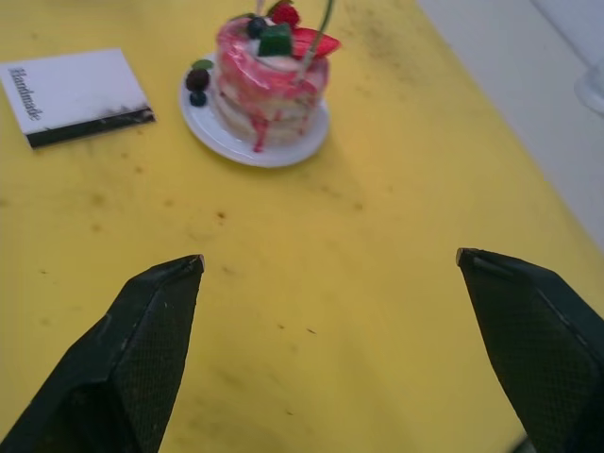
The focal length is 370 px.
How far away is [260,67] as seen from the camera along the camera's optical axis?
23.4 centimetres

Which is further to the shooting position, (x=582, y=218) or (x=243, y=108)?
(x=582, y=218)

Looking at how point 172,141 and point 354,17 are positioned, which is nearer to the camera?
point 172,141

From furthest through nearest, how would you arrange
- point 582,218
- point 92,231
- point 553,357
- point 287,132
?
point 582,218
point 287,132
point 92,231
point 553,357

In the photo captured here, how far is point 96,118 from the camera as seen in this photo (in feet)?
0.827

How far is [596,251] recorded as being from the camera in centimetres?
34.6

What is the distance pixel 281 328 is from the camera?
232 mm

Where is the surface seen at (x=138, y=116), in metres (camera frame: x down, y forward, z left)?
(-0.078, 0.264, 0.118)

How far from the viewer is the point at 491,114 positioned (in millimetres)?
389

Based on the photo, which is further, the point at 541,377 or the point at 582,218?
the point at 582,218

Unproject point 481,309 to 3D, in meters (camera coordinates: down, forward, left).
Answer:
(0.021, 0.091, -0.045)

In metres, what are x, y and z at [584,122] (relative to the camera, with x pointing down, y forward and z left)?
(-0.128, 0.454, -0.354)

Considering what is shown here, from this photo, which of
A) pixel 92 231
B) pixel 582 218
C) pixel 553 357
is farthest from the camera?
pixel 582 218

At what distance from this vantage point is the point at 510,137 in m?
0.382

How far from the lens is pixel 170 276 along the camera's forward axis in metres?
0.081

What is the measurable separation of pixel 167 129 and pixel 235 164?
0.056 meters

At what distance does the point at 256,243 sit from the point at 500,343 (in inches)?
7.31

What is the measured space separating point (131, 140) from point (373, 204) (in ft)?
0.609

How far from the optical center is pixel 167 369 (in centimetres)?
7.5

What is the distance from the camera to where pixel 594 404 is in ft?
0.192

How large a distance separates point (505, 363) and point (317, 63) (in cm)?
20.9

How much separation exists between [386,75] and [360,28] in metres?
0.067

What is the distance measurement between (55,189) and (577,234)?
437mm
